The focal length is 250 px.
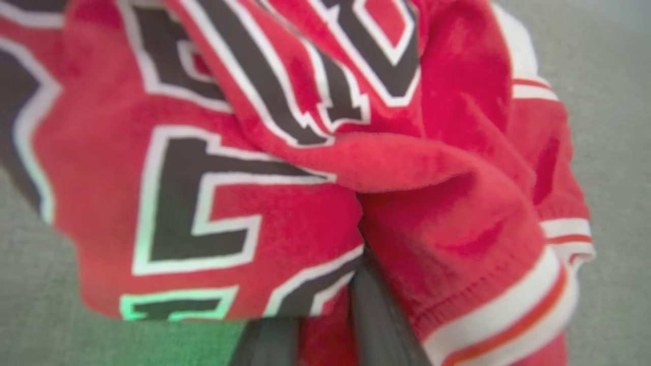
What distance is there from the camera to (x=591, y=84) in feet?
0.62

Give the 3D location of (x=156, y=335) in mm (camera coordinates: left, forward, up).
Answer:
(69, 101, -66)

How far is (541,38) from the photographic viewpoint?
0.636 ft

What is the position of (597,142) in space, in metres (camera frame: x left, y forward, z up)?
(-0.191, 0.165, 0.024)

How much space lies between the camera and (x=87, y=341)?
0.10 m

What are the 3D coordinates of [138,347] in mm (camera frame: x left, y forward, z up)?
(76, 99, -70)

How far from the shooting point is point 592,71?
0.636 ft

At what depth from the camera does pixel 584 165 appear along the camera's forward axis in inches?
6.11

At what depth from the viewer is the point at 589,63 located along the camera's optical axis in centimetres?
19.7

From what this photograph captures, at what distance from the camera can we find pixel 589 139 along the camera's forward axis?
164 mm

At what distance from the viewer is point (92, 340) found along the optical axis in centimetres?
9.8

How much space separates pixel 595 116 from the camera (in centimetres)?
17.4
